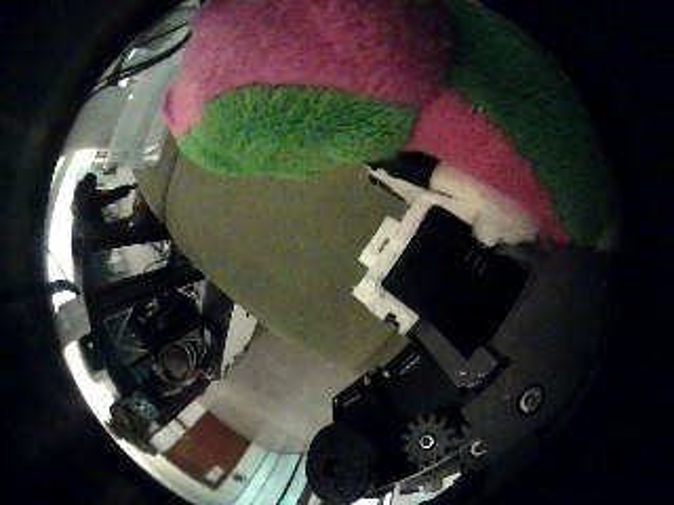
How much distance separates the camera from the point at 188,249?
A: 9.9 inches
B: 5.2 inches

A: 9.9 inches

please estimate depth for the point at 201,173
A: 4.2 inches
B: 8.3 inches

B: 8.3 inches

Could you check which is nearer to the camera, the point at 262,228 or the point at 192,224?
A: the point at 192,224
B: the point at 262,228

B: the point at 262,228

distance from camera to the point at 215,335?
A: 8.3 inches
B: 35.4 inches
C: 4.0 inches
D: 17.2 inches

D: 17.2 inches

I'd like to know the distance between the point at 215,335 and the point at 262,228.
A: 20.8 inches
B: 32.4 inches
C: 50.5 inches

A: 20.8 inches

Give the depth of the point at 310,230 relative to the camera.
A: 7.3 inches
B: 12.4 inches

A: 7.3 inches

